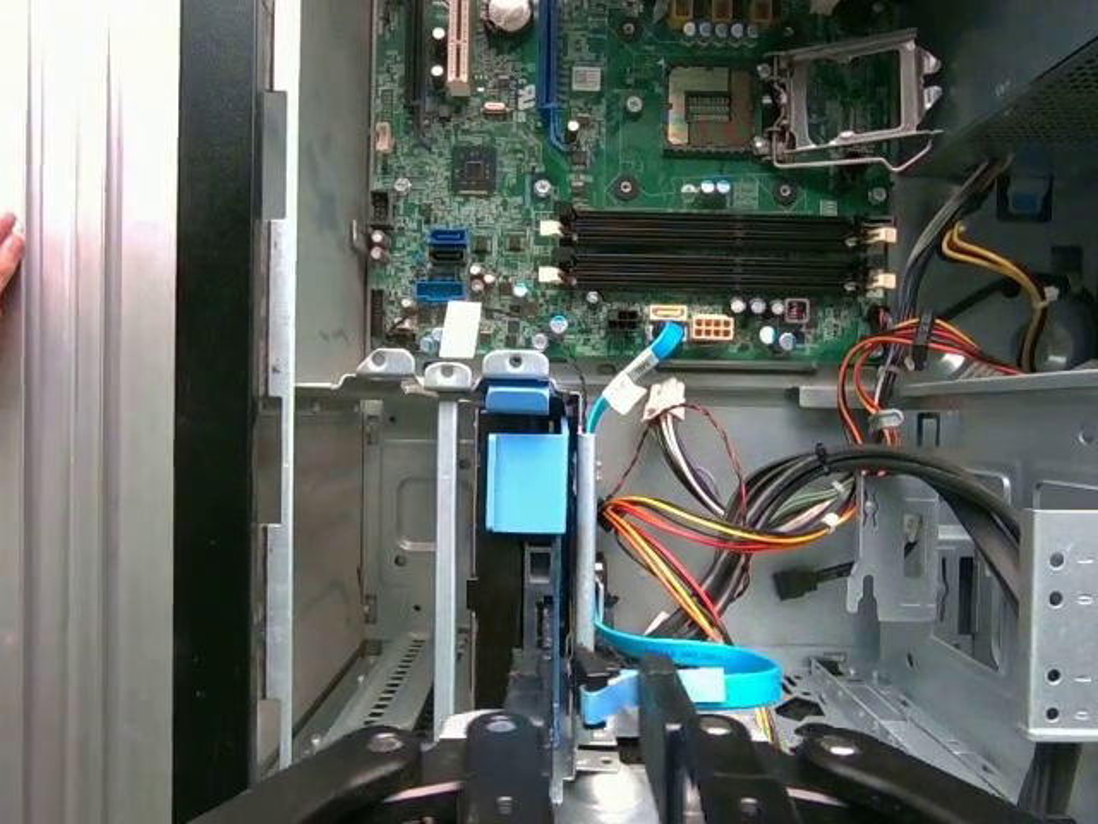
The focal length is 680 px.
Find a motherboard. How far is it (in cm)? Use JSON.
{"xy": [577, 179], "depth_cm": 31.6}
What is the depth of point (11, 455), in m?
0.34
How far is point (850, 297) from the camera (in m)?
0.32
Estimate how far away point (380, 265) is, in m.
0.32
